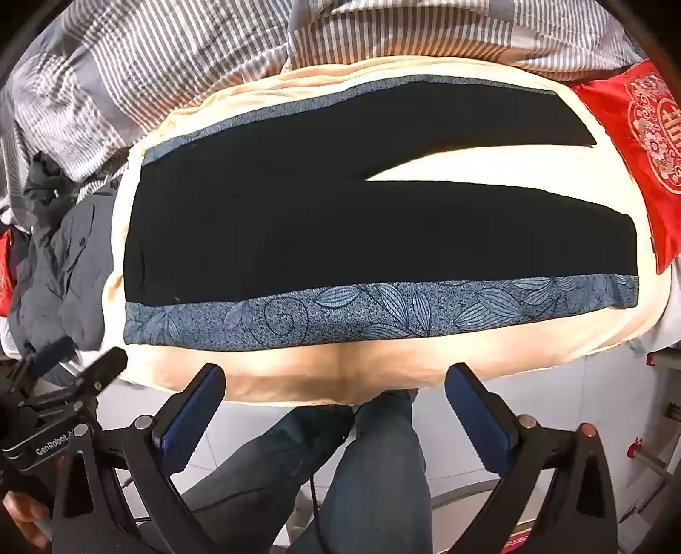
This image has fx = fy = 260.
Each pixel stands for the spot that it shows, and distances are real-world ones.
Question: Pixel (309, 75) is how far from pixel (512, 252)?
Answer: about 15.8 in

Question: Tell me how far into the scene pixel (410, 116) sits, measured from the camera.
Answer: about 10.7 in

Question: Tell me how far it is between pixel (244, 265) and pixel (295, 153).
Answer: about 6.2 in

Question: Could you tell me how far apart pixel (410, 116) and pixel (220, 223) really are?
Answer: about 11.2 in

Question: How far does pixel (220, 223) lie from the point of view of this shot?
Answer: about 11.7 in

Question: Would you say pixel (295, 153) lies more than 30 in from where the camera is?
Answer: no

